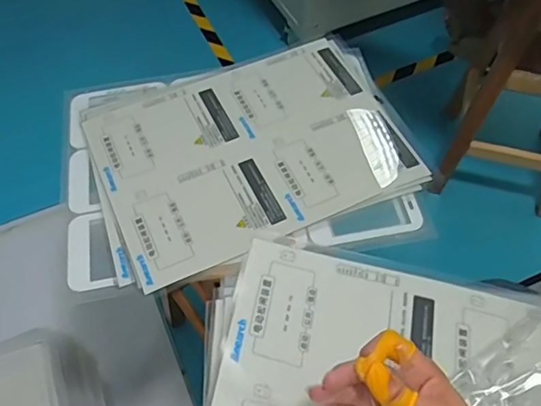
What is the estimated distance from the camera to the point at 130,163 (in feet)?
2.210

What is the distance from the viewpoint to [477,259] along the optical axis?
4.747 ft

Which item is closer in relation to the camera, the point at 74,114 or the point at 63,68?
the point at 74,114

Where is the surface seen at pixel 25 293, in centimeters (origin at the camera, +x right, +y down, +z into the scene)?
(-61.0, 22.5, 132.8)

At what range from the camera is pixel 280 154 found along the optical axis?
0.676 m

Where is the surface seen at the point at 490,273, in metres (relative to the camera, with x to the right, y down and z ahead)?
(0.600, 0.192, 1.452)

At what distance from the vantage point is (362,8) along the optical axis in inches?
59.09

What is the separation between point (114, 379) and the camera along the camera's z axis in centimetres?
115.0

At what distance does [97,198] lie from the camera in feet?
2.133

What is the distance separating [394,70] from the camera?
5.455 feet

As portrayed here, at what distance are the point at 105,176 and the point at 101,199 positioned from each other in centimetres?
3.4

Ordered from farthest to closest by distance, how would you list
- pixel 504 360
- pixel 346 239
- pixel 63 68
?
pixel 63 68, pixel 346 239, pixel 504 360

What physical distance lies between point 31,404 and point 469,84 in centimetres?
120.3

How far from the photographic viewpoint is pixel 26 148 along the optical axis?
205.5 cm

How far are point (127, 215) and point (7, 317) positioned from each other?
85.3 cm

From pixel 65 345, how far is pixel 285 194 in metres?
0.530

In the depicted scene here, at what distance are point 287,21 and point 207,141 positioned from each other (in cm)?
104.4

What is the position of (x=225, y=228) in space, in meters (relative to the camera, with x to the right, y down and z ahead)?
(-0.053, 0.030, 0.619)

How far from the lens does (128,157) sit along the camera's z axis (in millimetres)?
680

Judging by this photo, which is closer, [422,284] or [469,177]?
[422,284]

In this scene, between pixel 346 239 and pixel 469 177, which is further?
pixel 469 177

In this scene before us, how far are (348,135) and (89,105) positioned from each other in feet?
1.180

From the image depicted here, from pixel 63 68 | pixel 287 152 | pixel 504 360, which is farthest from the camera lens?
pixel 63 68
